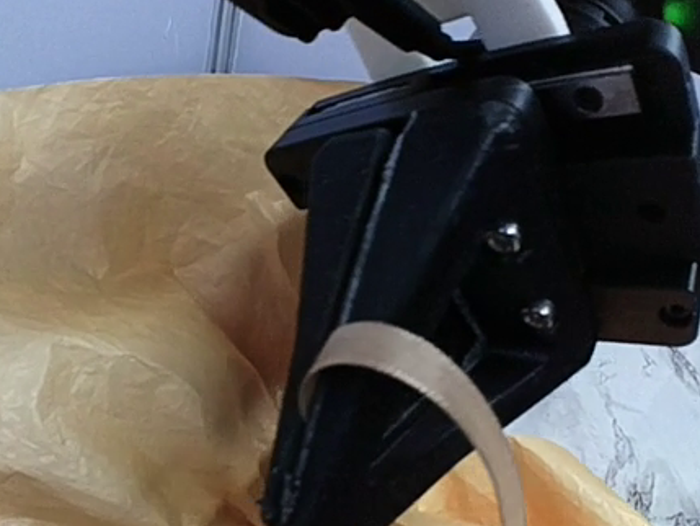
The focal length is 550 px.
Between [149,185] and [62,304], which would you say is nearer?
[62,304]

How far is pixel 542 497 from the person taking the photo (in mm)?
154

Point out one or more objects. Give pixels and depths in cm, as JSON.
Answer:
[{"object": "ribbon", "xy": [384, 335], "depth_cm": 8.0}]

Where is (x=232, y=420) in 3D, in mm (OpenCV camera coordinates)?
(-33, 45, 150)

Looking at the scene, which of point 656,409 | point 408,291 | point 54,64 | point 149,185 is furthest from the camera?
point 54,64

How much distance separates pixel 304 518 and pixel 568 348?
0.066 m

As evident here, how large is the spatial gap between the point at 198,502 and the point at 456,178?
11.0cm

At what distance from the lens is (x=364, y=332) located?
82mm

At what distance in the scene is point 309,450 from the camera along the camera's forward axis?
81 millimetres

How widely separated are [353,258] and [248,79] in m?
0.132

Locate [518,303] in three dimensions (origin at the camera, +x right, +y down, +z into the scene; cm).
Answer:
(3.3, 0.8, 10.4)

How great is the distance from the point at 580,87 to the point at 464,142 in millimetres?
26

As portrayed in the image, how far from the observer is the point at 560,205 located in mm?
102

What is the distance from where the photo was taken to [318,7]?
0.090m

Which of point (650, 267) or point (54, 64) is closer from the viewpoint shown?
point (650, 267)

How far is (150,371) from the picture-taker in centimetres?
13.4

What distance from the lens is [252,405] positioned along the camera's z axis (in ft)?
0.537

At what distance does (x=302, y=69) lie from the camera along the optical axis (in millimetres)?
784
